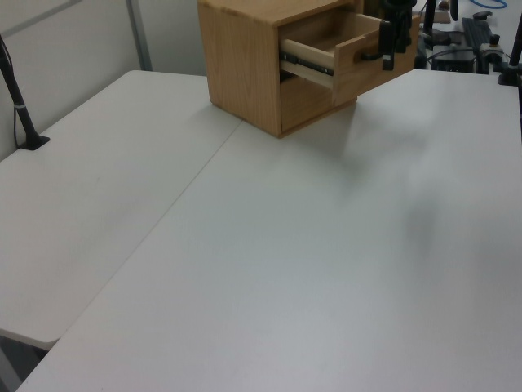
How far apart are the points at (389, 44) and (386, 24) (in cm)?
3.9
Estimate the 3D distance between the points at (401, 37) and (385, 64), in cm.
10.1
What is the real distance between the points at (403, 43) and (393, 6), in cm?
13.3
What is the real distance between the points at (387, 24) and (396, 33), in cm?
5.5
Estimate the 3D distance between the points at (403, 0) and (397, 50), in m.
0.153
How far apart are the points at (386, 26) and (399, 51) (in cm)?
14.7
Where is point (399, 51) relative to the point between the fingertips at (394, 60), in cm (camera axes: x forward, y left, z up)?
3.0, -1.9, 2.6
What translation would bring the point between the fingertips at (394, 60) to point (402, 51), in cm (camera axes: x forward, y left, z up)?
2.6, -2.5, 2.5
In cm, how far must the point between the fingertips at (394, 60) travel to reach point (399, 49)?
4.4
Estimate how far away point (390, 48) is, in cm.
96.6
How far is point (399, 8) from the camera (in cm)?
95.2
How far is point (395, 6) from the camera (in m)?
0.952
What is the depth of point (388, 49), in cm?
96.8
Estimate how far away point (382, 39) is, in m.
0.966
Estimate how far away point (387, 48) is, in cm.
97.1
